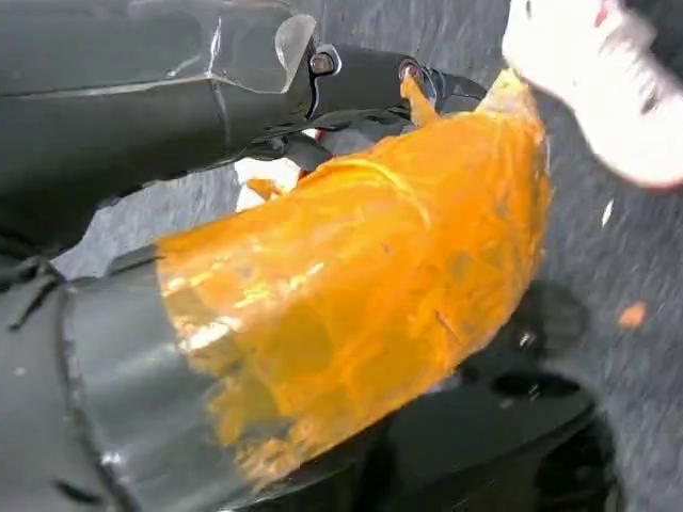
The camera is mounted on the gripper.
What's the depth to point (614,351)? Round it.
approximately 55 cm
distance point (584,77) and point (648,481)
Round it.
approximately 49 cm
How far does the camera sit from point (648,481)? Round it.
approximately 54 cm
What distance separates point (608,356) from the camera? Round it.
approximately 55 cm
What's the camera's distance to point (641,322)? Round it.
approximately 53 cm
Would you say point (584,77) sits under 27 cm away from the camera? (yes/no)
no
